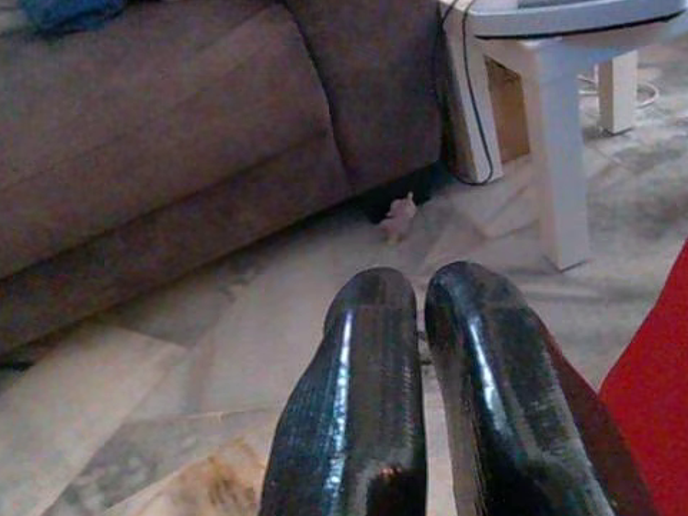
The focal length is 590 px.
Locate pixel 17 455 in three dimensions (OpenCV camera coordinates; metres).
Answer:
(-0.471, 0.286, 0.869)

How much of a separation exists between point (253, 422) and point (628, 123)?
0.857 meters

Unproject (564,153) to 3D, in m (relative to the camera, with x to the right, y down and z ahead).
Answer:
(0.283, -0.134, 0.722)

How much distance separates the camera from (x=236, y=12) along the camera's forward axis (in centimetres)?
81.4

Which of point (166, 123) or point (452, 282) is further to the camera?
point (166, 123)

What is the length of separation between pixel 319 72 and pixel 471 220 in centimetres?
35.3

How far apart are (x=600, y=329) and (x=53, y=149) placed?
2.512 feet

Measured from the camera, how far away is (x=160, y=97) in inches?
31.45

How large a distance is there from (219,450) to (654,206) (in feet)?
2.416

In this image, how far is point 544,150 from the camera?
28.43 inches

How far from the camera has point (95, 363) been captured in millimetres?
978

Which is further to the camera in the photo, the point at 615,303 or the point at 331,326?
the point at 615,303

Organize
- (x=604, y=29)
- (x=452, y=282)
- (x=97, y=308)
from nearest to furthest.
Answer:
(x=452, y=282)
(x=604, y=29)
(x=97, y=308)

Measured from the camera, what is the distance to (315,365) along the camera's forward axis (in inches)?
2.82

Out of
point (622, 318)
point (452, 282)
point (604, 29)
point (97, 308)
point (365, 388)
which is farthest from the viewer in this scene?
point (97, 308)

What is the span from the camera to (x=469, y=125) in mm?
953

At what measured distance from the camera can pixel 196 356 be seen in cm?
91.6

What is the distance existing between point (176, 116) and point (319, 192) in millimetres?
258

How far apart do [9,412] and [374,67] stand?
30.95 inches

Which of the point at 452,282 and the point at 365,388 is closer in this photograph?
the point at 365,388

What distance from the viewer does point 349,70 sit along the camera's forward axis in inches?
34.09

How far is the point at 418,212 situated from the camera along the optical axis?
1.043m

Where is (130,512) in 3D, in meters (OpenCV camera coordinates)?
(-0.265, 0.318, 0.741)
